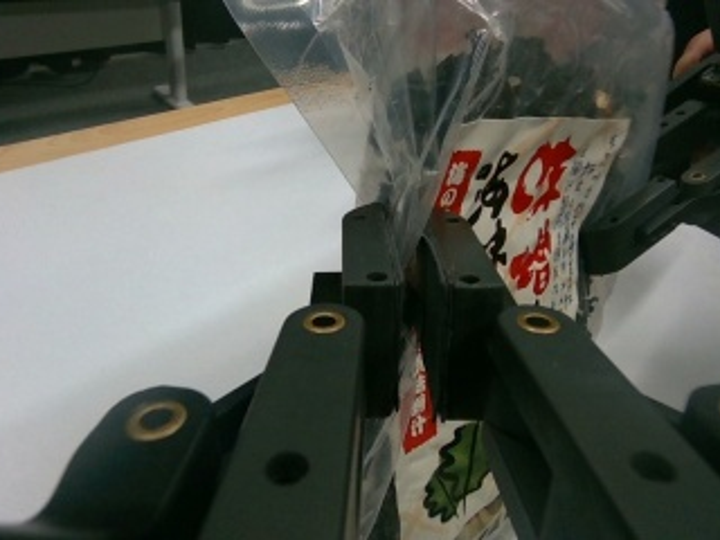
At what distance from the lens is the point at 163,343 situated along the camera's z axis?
0.29m

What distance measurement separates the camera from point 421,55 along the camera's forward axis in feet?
0.34

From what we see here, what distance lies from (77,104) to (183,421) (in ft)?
6.88

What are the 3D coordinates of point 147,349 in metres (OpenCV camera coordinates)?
(-0.123, 0.046, 0.284)

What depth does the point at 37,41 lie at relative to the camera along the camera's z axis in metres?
1.49

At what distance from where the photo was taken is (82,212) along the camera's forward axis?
36.5 cm

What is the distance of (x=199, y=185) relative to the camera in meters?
0.41

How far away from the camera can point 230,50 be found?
95.36 inches

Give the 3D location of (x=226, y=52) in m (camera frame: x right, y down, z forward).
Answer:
(-0.651, -1.058, 2.383)

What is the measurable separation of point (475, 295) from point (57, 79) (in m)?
2.30

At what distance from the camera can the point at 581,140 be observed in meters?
0.15

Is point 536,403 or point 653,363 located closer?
point 536,403

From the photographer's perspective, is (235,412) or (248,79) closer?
(235,412)

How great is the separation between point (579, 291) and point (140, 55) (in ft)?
8.09

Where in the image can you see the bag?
[532,190]

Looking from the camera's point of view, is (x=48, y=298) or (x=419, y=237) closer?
(x=419, y=237)

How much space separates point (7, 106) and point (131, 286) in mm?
1833

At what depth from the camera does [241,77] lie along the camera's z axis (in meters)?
2.21
